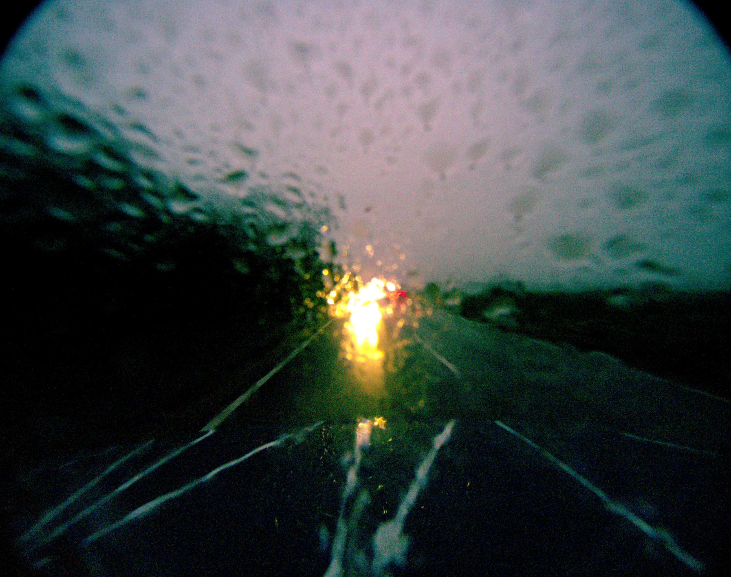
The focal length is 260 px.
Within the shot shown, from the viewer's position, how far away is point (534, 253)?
245 centimetres

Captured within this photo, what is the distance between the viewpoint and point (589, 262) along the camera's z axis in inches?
76.0

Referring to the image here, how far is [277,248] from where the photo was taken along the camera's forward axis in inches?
736

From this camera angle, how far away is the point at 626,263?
1.91m

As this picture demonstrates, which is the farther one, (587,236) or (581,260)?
(587,236)

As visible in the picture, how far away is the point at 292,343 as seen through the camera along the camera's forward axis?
28.9 feet

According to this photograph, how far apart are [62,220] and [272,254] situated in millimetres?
9608

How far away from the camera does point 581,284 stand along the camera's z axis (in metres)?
2.01

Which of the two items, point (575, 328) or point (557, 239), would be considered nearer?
point (557, 239)

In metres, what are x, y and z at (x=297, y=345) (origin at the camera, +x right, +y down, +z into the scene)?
(-2.21, 1.74, 8.23)

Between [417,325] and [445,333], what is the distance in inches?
86.0

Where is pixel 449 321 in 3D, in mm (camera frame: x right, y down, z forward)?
(4295, 1546, 13324)

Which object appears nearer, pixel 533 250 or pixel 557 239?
pixel 557 239

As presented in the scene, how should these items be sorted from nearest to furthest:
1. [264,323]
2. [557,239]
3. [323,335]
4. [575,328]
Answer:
[557,239] < [323,335] < [264,323] < [575,328]

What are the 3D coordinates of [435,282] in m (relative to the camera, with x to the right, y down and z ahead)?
(0.67, -0.08, 2.49)

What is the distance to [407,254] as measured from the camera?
2.53 m

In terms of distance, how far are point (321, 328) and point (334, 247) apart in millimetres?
15026

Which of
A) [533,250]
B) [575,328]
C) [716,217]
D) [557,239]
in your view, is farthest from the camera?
[575,328]

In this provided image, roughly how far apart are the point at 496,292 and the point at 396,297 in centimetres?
1593

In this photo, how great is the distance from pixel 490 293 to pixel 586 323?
6688 millimetres

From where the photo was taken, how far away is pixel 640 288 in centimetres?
185

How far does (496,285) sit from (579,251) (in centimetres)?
1683

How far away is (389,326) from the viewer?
1096 centimetres
